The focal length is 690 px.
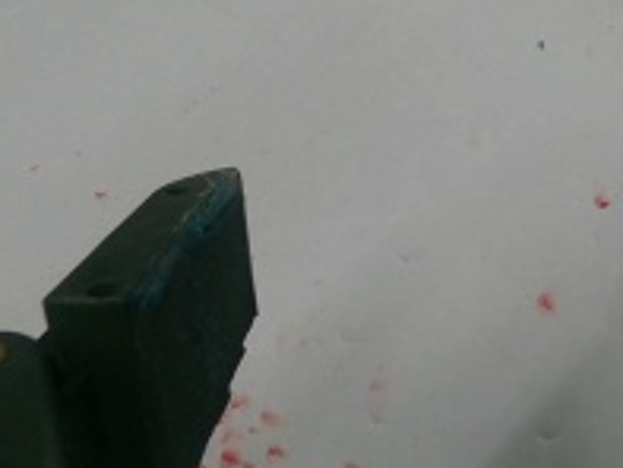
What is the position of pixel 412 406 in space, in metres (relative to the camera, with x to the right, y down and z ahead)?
(0.022, 0.037, 0.146)

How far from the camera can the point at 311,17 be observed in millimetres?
232

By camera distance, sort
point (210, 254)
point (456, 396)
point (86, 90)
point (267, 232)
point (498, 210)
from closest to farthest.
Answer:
point (210, 254)
point (456, 396)
point (498, 210)
point (267, 232)
point (86, 90)

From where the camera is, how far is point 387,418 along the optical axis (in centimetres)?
14.7

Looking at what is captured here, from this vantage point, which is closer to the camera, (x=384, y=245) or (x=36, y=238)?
(x=384, y=245)

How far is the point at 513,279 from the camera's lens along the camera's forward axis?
153 mm

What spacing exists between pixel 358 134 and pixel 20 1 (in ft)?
0.59

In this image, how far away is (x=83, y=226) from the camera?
21.5cm

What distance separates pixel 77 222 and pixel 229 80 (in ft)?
0.21

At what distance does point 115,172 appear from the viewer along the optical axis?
223 mm

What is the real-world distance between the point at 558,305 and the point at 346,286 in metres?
0.05

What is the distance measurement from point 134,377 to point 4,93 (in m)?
0.22

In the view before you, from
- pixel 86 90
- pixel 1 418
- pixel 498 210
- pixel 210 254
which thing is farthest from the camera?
pixel 86 90

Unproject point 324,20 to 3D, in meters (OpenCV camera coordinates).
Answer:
(0.005, -0.069, 0.229)

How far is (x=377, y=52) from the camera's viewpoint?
8.33 inches

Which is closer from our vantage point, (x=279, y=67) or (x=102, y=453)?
(x=102, y=453)

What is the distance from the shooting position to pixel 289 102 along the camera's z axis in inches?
8.40

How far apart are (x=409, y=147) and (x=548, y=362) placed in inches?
2.87

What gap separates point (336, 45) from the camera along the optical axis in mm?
220

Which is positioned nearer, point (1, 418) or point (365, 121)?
point (1, 418)

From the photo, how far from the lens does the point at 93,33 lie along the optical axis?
0.891 ft

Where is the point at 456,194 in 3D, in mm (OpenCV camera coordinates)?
(37, -10, 172)
